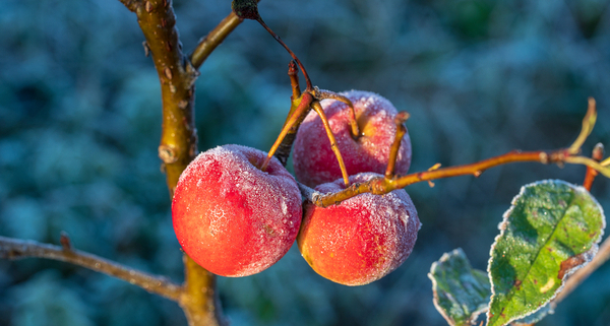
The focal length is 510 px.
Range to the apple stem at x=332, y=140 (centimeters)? 18.0
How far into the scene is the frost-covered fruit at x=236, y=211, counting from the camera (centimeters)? 17.1
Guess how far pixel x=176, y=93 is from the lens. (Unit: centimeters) 19.8
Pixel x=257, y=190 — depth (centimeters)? 17.4
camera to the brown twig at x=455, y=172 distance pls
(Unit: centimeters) 12.9
